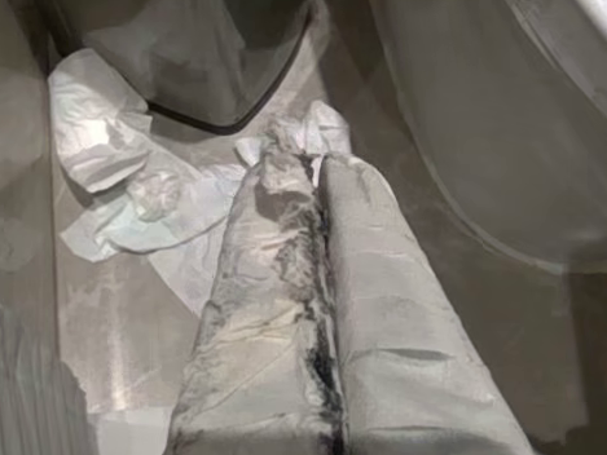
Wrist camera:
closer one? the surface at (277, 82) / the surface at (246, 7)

I'd say the surface at (246, 7).

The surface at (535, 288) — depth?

The depth is 28.6in.

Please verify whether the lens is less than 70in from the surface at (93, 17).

Yes.

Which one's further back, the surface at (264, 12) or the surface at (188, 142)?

That's the surface at (188, 142).

